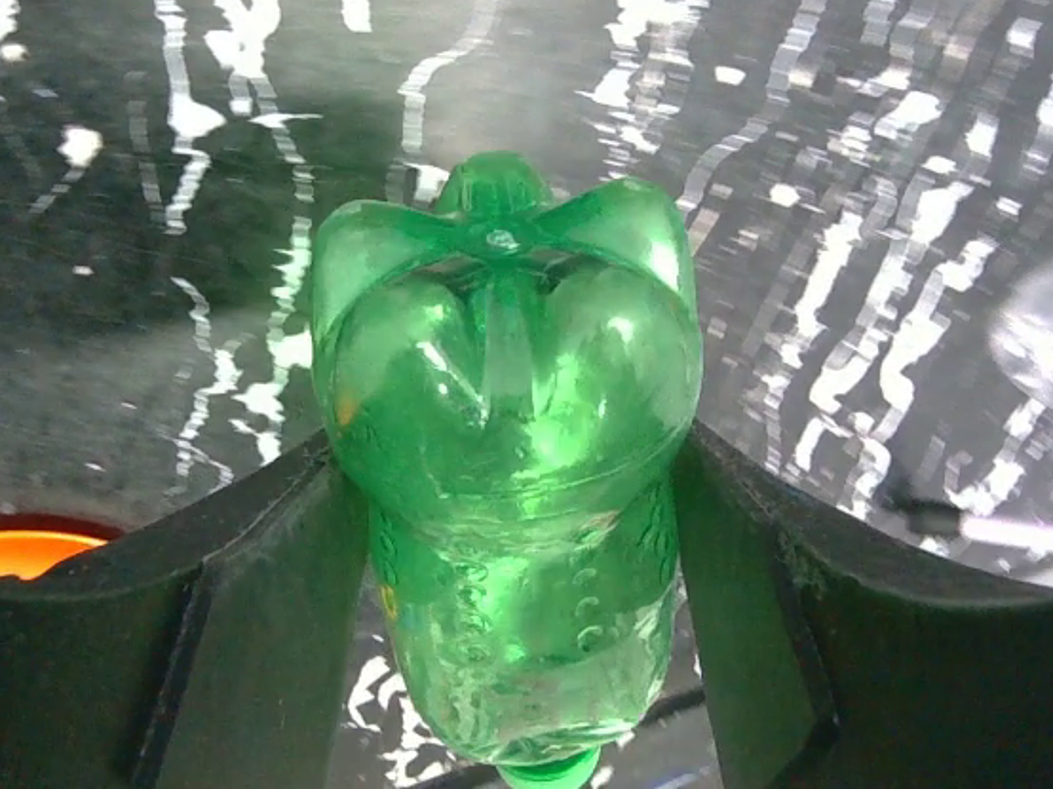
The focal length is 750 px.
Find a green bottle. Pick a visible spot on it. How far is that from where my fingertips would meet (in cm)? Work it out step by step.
Where the fingertips would meet: pixel (524, 430), depth ~ 14.9 cm
Green bottle: pixel (506, 337), depth ~ 10.0 cm
Forward = object depth - fingertip depth = 10.0 - 14.9 = -4.9 cm
Right of the fingertips ~ -0.2 cm
Down from the fingertips ~ -1.8 cm
Distance = sqrt(forward**2 + right**2 + down**2) = sqrt((-4.9)**2 + (-0.2)**2 + (-1.8)**2) = 5.2 cm
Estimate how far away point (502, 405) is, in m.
0.100
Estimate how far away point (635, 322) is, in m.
0.103
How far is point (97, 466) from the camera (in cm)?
17.4
